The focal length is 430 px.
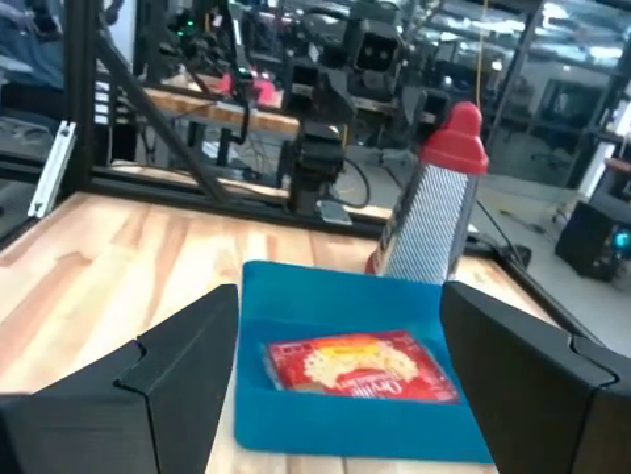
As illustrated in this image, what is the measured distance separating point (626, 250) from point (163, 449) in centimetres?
375.3

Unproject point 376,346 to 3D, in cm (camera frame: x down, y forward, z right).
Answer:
(11.2, 43.8, 6.2)

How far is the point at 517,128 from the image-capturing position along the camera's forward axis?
4.875 meters

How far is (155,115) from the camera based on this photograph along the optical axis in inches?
24.64

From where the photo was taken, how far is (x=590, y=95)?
185.11 inches

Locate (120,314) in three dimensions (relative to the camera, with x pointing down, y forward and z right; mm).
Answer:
(77, 424, -195)

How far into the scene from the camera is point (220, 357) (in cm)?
8.8

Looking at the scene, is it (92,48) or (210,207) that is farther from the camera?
(210,207)

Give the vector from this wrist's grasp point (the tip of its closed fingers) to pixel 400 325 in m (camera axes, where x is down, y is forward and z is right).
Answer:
(0.084, 0.383, 0.088)

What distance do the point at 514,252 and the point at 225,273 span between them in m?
0.524

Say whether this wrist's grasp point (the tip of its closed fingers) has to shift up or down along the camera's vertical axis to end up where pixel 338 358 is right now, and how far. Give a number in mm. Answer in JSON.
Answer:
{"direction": "down", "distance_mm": 98}

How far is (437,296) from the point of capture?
49.0cm

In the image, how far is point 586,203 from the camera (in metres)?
3.235

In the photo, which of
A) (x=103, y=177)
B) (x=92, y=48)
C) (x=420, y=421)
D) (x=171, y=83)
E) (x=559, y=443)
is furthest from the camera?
(x=171, y=83)

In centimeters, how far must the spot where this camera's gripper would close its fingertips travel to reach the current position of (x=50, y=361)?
34.2

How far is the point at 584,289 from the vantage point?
9.597 ft

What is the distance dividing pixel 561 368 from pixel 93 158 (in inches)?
27.88

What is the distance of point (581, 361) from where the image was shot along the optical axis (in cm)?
6.6

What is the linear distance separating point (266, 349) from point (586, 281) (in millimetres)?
3324

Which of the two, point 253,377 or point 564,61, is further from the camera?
point 564,61

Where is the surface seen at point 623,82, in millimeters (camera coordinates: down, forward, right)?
(-1653, 4557, 3299)

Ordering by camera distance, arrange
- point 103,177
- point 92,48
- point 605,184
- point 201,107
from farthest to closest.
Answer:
1. point 605,184
2. point 201,107
3. point 103,177
4. point 92,48

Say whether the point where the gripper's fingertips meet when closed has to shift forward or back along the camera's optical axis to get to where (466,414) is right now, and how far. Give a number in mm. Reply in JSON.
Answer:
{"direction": "forward", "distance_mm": 208}

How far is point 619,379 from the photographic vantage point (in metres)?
0.061

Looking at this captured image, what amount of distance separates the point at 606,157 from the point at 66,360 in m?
4.242

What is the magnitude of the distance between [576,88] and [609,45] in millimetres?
506

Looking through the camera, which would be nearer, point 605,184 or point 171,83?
point 171,83
